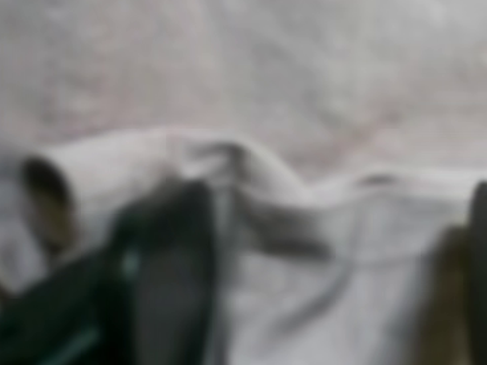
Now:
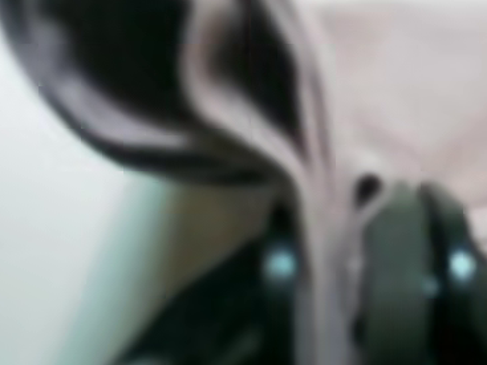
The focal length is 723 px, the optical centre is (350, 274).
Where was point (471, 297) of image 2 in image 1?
on the gripper
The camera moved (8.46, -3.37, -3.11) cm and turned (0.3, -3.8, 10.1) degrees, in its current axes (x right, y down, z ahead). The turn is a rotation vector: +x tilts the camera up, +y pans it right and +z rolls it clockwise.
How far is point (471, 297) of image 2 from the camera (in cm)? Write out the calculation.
Match in image 1: it moves with the camera, so can't triangulate
Estimated depth ≈ 9.5 cm
